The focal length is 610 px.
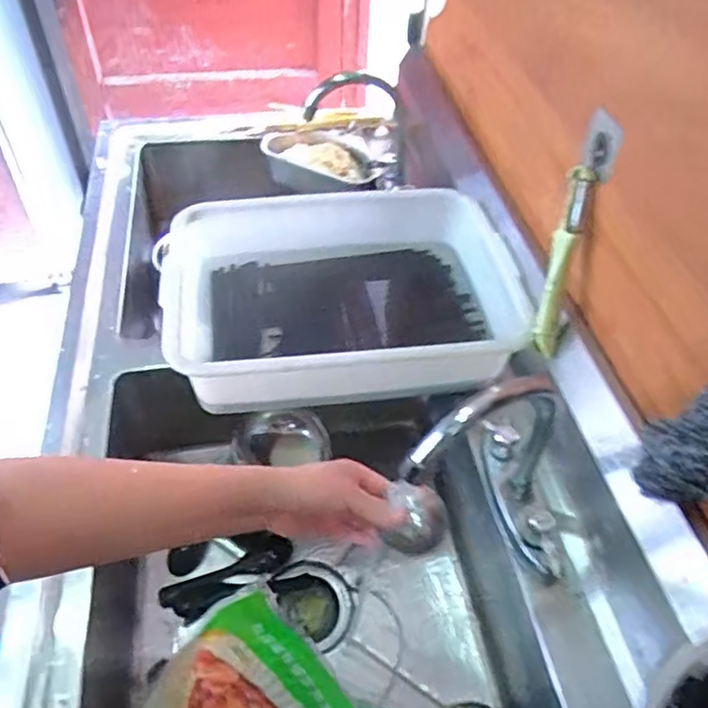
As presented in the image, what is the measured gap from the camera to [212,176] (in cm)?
109.2

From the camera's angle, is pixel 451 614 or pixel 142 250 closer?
pixel 451 614

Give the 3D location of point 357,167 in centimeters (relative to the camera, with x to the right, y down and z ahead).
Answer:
(0.5, -31.8, 104.7)

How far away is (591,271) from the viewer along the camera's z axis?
62.0 centimetres

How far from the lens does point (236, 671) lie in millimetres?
584

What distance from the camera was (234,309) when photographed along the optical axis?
858mm

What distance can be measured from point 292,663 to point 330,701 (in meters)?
0.050

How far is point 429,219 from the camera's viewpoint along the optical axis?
2.750 ft

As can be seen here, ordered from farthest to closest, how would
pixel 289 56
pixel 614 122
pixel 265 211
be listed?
pixel 289 56
pixel 265 211
pixel 614 122

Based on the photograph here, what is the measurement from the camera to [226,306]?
2.802 ft

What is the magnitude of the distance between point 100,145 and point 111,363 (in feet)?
1.590

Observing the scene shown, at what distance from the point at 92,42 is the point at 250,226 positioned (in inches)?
48.98

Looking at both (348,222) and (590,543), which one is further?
(348,222)

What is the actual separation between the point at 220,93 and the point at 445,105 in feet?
3.564

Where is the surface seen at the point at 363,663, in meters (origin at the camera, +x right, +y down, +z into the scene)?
(0.011, 0.357, 0.710)

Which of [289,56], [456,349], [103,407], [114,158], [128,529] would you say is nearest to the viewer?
[128,529]

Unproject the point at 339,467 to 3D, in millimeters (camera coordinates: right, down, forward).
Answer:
(-13, 100, 539)

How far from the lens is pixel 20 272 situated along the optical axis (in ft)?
5.461

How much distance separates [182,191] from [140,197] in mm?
73

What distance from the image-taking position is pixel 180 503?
1.457 feet

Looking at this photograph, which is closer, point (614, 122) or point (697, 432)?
point (697, 432)

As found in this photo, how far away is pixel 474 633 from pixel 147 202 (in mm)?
863

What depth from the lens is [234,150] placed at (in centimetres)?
109.2
